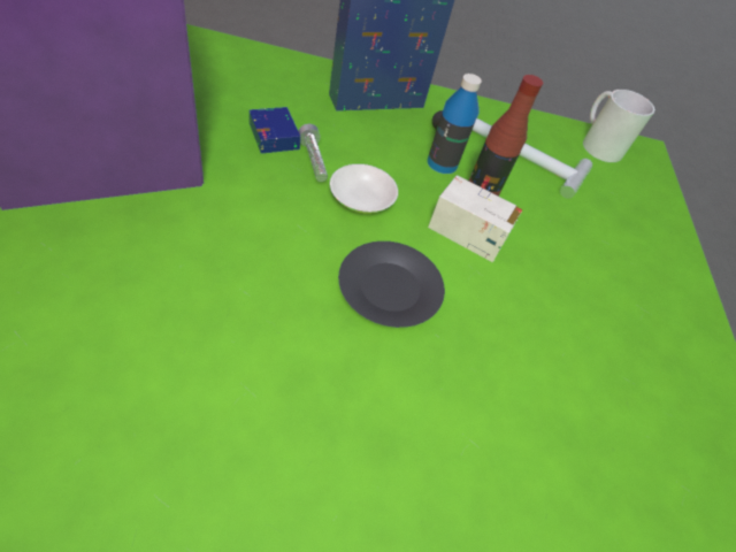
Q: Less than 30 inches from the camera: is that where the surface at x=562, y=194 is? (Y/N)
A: N.
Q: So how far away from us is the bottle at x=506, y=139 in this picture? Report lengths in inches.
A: Approx. 30.9 inches.
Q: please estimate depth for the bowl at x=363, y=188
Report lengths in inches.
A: Approx. 34.3 inches.
